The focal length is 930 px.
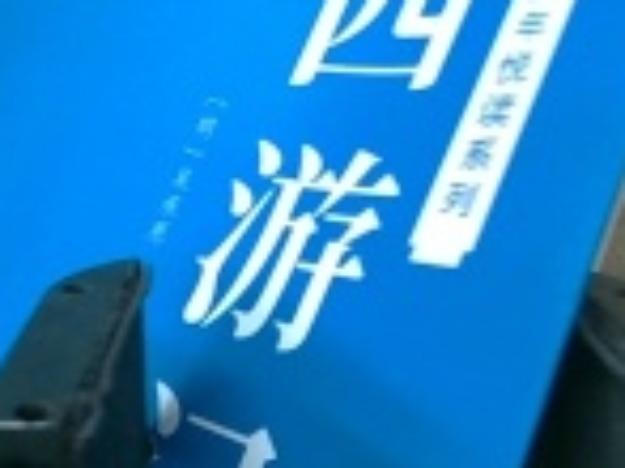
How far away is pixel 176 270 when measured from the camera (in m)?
0.138

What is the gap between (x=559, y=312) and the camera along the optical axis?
0.269ft

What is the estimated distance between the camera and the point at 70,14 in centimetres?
16.3

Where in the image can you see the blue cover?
(10, 87)

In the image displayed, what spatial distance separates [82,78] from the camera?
6.30 inches

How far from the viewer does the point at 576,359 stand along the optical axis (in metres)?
0.087

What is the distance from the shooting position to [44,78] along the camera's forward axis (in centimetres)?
16.2

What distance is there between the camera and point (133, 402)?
0.286 ft

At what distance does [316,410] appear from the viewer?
112mm
